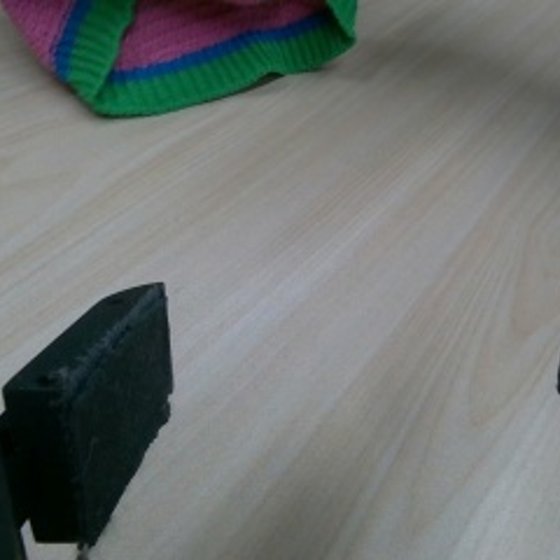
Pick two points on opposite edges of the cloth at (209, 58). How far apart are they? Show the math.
True size ~ 14.0 cm
Endpoints: (36, 58), (334, 58)
Size in pixels = 334 - 36 = 298 px
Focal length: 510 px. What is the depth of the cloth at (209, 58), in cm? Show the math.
Depth = focal length * true size / size in pixels = 510 * 14.0 / 298 = 24.0 cm
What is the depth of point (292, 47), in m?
0.261
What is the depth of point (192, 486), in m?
0.134
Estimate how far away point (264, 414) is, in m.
0.150
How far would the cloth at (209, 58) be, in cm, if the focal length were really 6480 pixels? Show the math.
Depth = focal length * true size / size in pixels = 6480 * 14.0 / 298 = 304.4 cm
